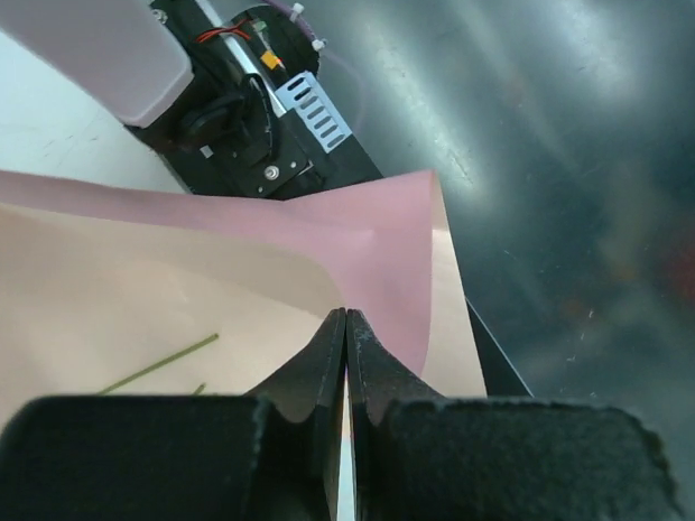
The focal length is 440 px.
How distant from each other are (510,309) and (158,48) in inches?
14.75

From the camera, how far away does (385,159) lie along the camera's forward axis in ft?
1.39

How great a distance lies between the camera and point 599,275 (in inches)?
17.12

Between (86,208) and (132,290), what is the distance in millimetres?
92

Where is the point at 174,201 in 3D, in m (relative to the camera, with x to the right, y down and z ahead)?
(-0.169, -0.058, 0.429)

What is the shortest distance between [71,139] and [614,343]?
22.79 inches

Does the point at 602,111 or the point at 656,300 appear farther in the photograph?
the point at 656,300

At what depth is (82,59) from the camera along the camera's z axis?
0.20 metres

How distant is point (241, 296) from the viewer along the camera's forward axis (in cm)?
44.5

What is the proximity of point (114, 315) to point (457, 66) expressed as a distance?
41.8 centimetres

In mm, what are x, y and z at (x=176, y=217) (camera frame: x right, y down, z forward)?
(-167, -42, 431)

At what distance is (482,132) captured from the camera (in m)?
0.42

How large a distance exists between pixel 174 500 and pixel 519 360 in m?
0.47

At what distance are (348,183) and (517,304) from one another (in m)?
0.21

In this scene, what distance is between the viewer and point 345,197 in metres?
0.41

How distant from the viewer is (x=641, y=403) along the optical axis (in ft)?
1.50

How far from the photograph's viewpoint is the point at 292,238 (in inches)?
16.49

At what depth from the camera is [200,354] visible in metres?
0.46

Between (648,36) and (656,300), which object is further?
(656,300)

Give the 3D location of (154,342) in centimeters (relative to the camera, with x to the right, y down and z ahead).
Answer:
(-20.1, 8.5, 45.5)
